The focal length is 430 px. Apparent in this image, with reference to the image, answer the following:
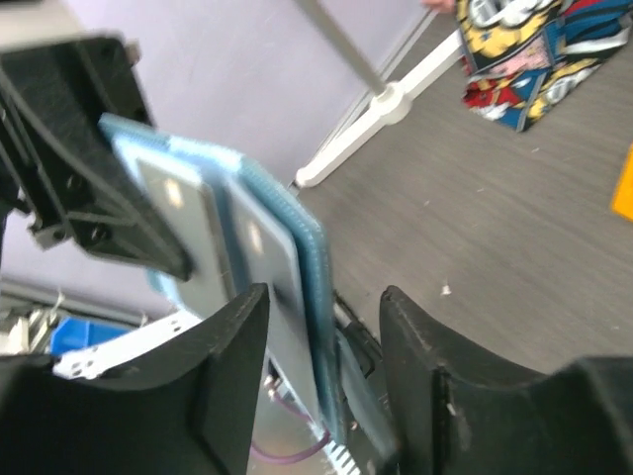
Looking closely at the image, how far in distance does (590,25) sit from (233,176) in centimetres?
50.3

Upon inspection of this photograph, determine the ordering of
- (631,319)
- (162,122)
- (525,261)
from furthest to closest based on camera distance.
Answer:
(162,122)
(525,261)
(631,319)

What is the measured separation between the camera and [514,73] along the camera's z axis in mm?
521

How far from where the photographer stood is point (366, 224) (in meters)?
0.60

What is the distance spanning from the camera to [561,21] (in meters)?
0.48

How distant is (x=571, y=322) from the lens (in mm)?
388

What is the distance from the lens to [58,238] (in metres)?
0.23

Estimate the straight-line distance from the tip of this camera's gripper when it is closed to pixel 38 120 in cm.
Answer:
14.6

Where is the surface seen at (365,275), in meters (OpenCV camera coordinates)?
(0.065, 0.050, 0.563)

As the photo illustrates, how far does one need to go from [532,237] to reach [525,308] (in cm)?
7.6

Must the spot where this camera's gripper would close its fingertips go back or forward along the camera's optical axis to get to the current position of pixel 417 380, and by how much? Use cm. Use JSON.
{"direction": "back", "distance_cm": 6.2}

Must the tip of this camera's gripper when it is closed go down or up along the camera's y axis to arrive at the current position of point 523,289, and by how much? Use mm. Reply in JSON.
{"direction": "down", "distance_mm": 33}

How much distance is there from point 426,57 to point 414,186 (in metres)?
0.20

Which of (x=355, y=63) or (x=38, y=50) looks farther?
(x=355, y=63)

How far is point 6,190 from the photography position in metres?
0.28

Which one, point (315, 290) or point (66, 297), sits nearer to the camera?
point (315, 290)

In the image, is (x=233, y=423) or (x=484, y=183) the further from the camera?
(x=484, y=183)

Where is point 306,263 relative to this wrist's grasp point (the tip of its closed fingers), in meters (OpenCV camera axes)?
(-0.005, -0.012, -0.022)

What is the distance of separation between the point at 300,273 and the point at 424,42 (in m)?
0.63

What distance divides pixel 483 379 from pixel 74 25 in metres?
0.25

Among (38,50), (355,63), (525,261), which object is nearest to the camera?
(38,50)

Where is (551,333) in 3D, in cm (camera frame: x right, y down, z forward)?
(22.3, 9.2, 39.6)

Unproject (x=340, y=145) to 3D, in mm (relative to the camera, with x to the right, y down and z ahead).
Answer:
(38, -141, 661)

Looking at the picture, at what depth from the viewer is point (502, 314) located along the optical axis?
43.1 cm

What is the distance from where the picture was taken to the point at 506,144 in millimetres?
499

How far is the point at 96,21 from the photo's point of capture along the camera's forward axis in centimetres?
54.0

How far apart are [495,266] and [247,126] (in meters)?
0.46
